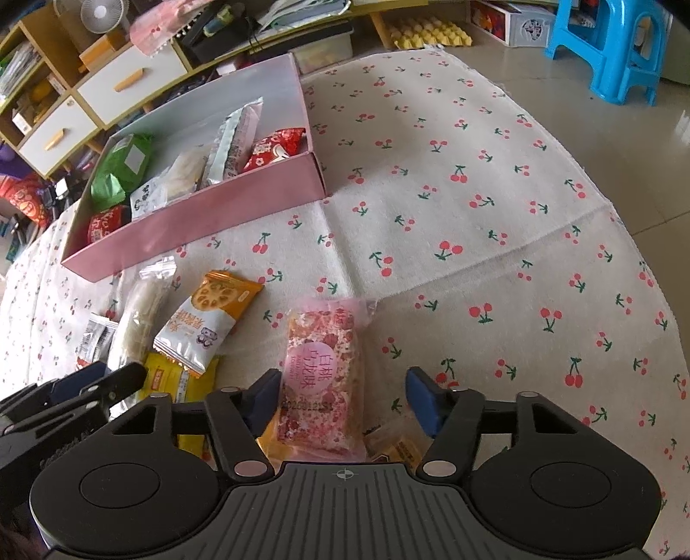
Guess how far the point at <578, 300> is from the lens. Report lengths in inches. 6.1
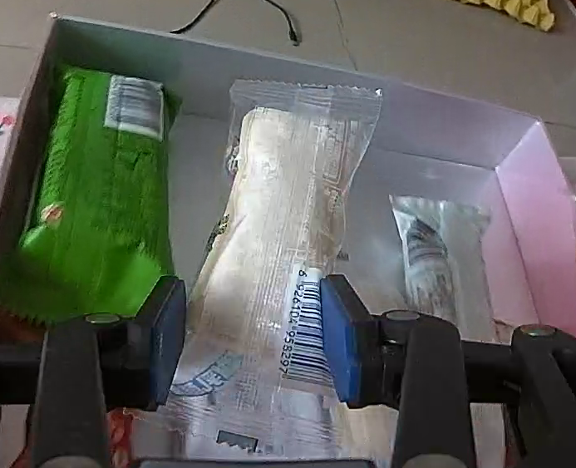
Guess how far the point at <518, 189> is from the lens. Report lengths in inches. 12.5
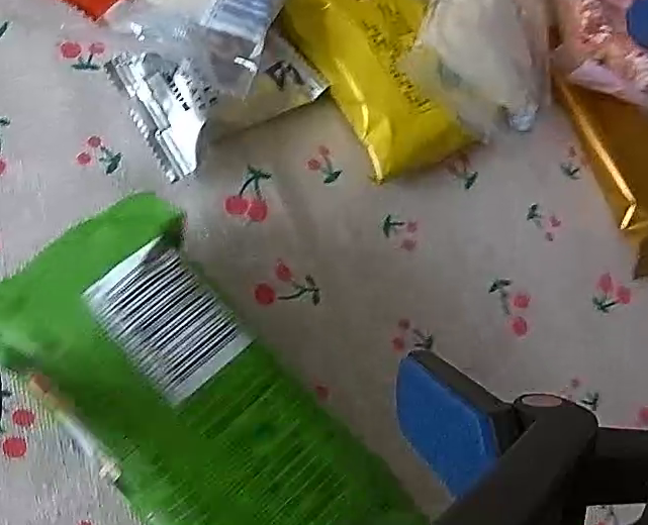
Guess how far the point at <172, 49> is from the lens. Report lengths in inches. 7.8
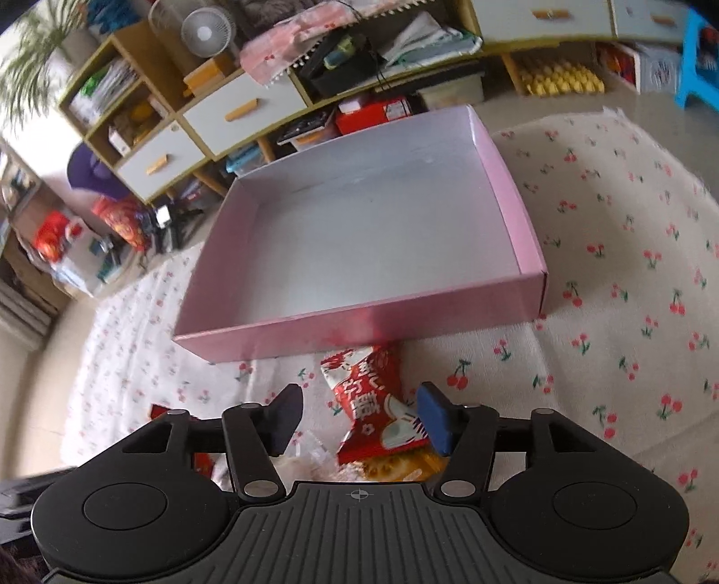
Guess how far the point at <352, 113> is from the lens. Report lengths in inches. 34.5
